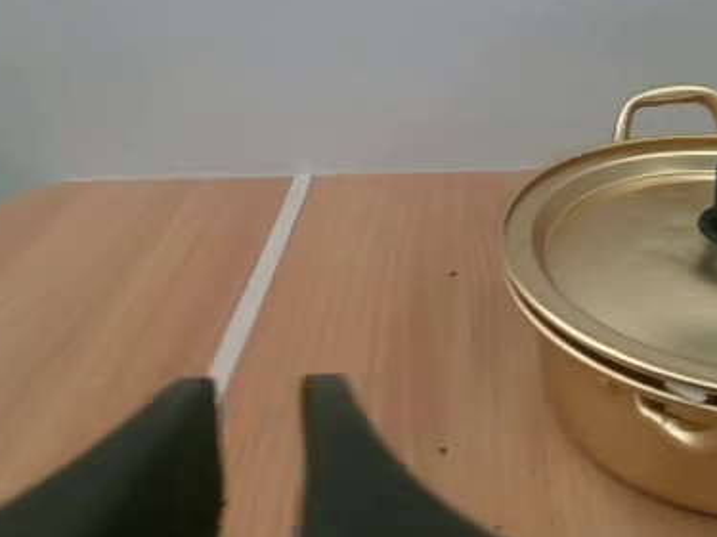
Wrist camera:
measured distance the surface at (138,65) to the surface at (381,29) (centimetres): 16.3
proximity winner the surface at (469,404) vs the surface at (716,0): surface at (469,404)
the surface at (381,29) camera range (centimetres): 44.5
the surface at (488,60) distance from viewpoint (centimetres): 44.4
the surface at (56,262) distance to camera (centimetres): 43.9
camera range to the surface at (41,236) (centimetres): 47.0
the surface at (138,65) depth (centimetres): 48.2
